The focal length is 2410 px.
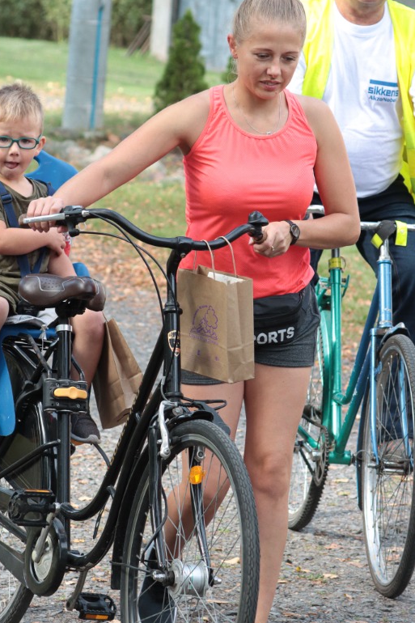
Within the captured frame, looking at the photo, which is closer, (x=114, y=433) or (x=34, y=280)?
(x=34, y=280)

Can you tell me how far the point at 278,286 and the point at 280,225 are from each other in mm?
657

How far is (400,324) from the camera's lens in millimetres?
8956

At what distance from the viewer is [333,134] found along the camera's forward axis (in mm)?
7232

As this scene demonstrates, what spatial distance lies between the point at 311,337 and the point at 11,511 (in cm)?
107

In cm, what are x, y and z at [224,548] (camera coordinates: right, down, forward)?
(5, 75, 762)

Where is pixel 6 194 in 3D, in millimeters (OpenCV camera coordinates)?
(-647, -375, 7751)

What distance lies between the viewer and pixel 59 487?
7.26 m

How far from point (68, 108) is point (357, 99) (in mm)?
23683

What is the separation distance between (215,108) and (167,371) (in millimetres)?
849

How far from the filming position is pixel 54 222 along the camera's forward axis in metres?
6.47

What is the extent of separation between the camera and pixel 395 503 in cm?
907

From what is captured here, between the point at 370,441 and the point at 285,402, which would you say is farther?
the point at 370,441

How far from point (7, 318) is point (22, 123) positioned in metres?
0.65

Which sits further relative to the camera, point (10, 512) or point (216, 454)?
point (10, 512)

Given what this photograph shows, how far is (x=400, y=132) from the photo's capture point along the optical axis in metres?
9.65

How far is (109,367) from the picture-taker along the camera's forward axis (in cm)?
769

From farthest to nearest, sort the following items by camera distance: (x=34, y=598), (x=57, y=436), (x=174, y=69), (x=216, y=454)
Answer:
(x=174, y=69), (x=34, y=598), (x=57, y=436), (x=216, y=454)

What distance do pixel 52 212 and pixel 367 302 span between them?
14751mm

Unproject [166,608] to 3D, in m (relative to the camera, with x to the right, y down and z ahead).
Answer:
(-0.12, 0.84, 6.86)

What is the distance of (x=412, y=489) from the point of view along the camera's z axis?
857 centimetres

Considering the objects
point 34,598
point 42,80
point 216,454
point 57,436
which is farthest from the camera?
point 42,80

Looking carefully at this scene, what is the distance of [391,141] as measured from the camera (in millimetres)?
9619
